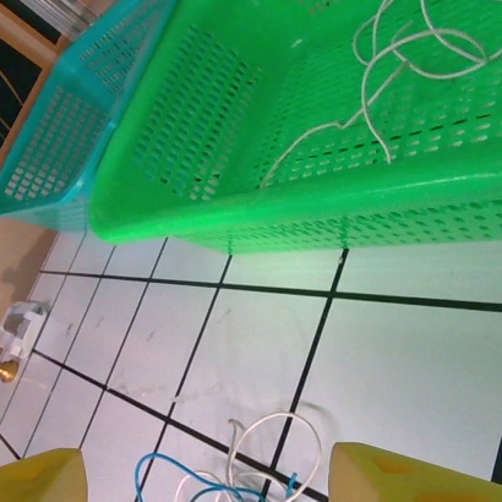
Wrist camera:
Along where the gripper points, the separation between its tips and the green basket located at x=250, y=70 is 14.0 in.
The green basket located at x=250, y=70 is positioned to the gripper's right.
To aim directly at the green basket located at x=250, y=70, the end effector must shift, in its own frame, up.
